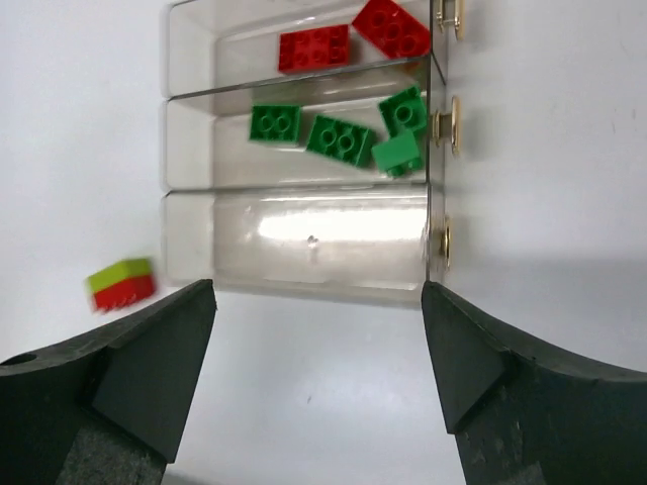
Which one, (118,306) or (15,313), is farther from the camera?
(15,313)

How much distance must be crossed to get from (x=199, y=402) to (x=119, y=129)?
0.31 metres

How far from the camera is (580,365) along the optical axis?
7.4 centimetres

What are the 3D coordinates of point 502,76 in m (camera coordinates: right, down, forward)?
(0.123, -0.117, 0.283)

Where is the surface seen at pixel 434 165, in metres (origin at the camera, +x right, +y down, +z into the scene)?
(0.066, -0.048, 0.257)

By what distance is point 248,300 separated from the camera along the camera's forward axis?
0.38 meters

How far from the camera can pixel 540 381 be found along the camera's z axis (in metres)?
0.06

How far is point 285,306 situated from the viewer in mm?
361

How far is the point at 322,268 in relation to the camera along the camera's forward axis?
1.130 ft

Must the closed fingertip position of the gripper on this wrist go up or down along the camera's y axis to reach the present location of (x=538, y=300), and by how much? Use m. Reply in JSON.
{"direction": "down", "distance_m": 0.024}

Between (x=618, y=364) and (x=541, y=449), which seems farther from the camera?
(x=618, y=364)

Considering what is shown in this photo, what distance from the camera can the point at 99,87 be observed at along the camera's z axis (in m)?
0.45

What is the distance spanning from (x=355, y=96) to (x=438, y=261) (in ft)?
0.51

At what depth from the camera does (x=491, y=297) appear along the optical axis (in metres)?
0.29

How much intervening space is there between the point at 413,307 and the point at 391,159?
11.8cm

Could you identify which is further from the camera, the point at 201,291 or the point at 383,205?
the point at 383,205

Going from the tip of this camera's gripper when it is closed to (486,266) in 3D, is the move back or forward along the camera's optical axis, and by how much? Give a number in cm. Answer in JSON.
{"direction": "forward", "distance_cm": 14.3}

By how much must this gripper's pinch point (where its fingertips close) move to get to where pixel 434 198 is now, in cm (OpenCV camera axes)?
(7.0, -4.5, 10.2)

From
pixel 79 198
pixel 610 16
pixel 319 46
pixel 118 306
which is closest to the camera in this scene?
pixel 610 16

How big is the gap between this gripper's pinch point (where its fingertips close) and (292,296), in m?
0.21

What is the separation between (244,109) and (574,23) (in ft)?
0.87

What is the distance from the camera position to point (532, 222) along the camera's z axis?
0.914 ft

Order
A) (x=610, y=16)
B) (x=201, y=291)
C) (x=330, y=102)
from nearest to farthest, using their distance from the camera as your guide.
(x=201, y=291), (x=610, y=16), (x=330, y=102)

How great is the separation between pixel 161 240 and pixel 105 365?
0.37 metres

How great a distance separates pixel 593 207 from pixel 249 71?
0.30 metres

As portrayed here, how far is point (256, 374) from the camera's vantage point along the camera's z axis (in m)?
0.38

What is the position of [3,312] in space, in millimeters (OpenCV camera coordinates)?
(-453, 101, 541)
